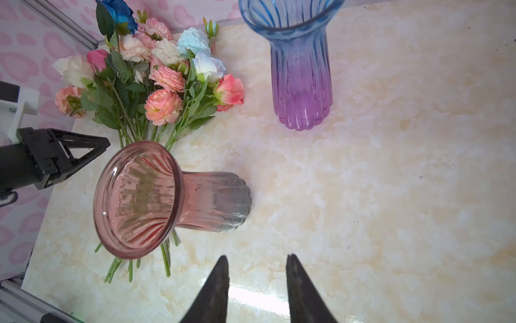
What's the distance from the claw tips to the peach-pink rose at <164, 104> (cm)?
That's about 36.6 centimetres.
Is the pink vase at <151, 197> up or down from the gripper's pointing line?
It's down.
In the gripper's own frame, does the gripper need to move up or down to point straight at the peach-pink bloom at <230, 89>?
Move the gripper up.
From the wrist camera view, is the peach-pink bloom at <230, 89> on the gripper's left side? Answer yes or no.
Yes.
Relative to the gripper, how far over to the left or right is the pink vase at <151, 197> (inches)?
It comes to 4.7 inches left.
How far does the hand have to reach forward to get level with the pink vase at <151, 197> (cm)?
I'd say 11.0 centimetres.
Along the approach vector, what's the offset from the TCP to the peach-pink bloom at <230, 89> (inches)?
The peach-pink bloom at <230, 89>: 13.2 inches.
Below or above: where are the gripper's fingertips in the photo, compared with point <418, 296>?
The gripper's fingertips appear above point <418, 296> in the photo.
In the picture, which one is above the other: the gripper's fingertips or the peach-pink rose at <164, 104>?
The peach-pink rose at <164, 104> appears above the gripper's fingertips in the picture.
